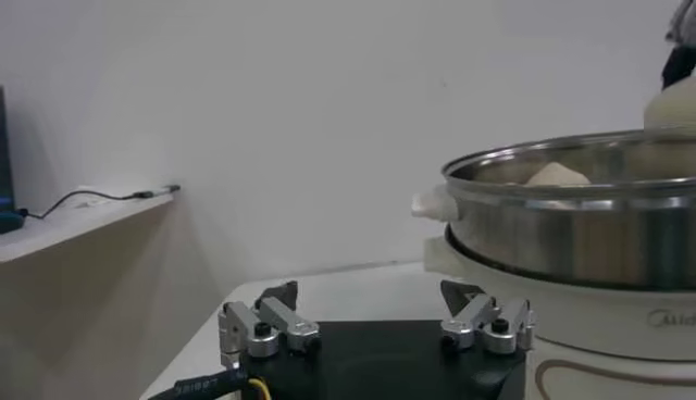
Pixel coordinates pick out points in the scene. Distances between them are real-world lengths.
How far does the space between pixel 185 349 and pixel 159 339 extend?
0.36 metres

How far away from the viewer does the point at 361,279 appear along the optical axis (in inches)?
26.18

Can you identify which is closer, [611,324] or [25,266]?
[611,324]

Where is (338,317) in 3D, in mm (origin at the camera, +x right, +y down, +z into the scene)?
(-20, 176, 550)

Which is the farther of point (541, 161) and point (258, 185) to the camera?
point (258, 185)

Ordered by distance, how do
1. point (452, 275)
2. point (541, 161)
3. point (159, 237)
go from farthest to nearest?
point (159, 237)
point (541, 161)
point (452, 275)

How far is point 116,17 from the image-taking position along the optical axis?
67.0 cm

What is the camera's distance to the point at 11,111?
73.4 cm

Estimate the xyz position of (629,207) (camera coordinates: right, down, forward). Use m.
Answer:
(0.175, 0.002, 0.223)

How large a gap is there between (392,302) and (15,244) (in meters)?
0.51

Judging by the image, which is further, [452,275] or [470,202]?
[452,275]

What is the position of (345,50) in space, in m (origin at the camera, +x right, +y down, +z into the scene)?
(-0.011, -0.273, 0.638)

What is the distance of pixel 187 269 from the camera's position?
0.77 metres

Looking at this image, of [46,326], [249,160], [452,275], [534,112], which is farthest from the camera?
[46,326]

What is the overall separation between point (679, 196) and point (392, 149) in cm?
48.0

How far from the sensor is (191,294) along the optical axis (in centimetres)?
77.7

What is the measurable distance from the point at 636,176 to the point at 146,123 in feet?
2.66

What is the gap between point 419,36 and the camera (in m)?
0.62

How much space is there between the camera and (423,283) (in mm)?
612

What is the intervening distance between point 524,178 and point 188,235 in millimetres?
644

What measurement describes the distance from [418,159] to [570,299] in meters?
0.43

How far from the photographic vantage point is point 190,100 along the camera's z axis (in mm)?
689

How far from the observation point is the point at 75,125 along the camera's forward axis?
0.73 meters
